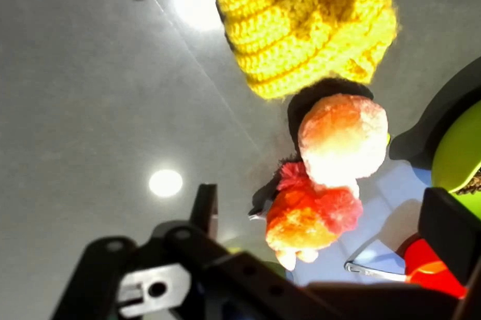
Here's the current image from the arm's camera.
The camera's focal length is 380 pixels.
the plush toy grasp width: 8cm.
camera range to the plush toy: 37cm.
